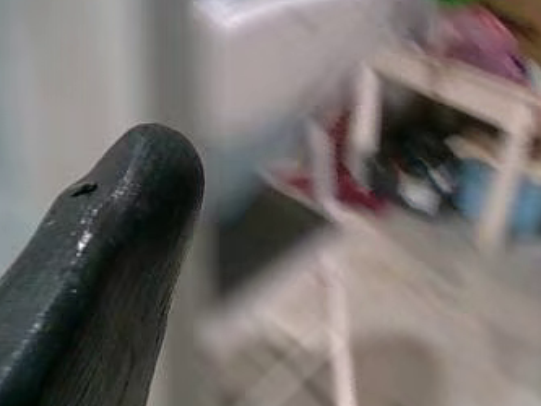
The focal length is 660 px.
Is the spot at (187, 203) in front of the spot at (315, 223), as seen from the camera? Return JSON.
Answer:
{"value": true}
Is the spot at (36, 78) in front of the spot at (296, 254), as seen from the camera? Return JSON.
Answer:
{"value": true}
Is the spot at (345, 400) in front of the spot at (10, 319), as seen from the camera? Return JSON.
Answer:
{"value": false}
How much distance separates the camera from the spot at (124, 372)? Use millimeters. Return JSON.
Answer:
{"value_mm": 77}
Distance from the spot at (345, 400) to the spot at (124, 372)? Use millimeters. Return JSON.
Answer:
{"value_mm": 1028}
